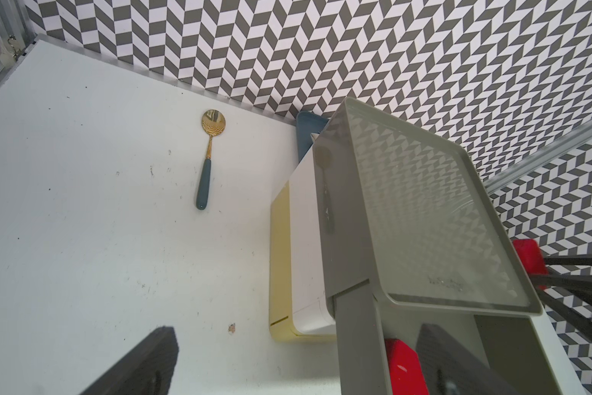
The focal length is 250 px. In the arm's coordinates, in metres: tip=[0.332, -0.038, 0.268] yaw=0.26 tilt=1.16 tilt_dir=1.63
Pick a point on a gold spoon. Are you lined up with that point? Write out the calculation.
Gold spoon: at (213, 119)
Spot straight below the gripper: (188, 370)
Error right in the image ≈ -0.035 m (measured in the arm's xy plane; from this camera angle, the point appears right of the landing spot)
Error up in the image ≈ 0.357 m
Image right, in the arm's axes = (cos(yaw), sin(yaw)) = (cos(0.26), sin(0.26)) = (0.966, 0.257)
Image up, in the arm's axes = (-sin(yaw), cos(yaw)) = (-0.257, 0.966)
Move = error right × image right + error up × image up = -0.035 × (0.966, 0.257) + 0.357 × (-0.257, 0.966) = (-0.126, 0.336) m
Goal = tip + move = (0.332, -0.038) + (-0.126, 0.336) = (0.206, 0.298) m
Distance to move = √((-0.126)² + 0.336²) = 0.359 m
Lined up (within 0.02 m)? 0.359 ≥ 0.02, so no
